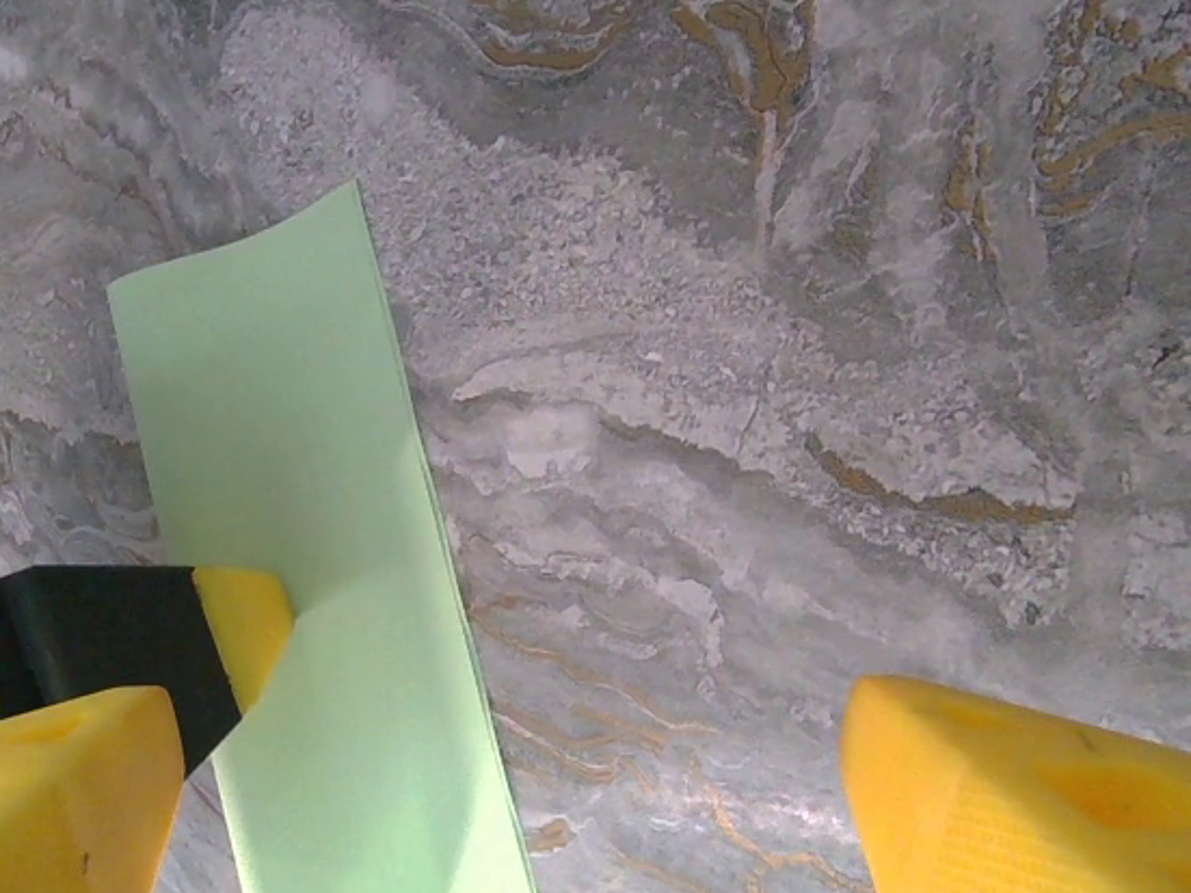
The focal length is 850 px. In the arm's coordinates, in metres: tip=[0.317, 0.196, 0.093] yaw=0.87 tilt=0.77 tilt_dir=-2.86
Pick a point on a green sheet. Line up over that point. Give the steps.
Green sheet: pixel (362, 775)
Where the gripper would land: (774, 578)
Error right in the image: about -0.114 m
Error up in the image: about -0.070 m
Image right, in the arm's axes = (cos(yaw), sin(yaw)) = (cos(0.87), sin(0.87)) = (0.645, 0.764)
Image up, in the arm's axes = (-sin(yaw), cos(yaw)) = (-0.764, 0.645)
Move = error right * image right + error up * image up = -0.114 * (0.645, 0.764) + (-0.070) * (-0.764, 0.645) = (-0.020, -0.132) m
New position = tip + move = (0.317, 0.196) + (-0.020, -0.132) = (0.297, 0.064) m
Distance to move = sqrt((-0.020)^2 + (-0.132)^2) = 0.134 m
Lined up before the move (within 0.02 m)? 0.134 >= 0.02, so no
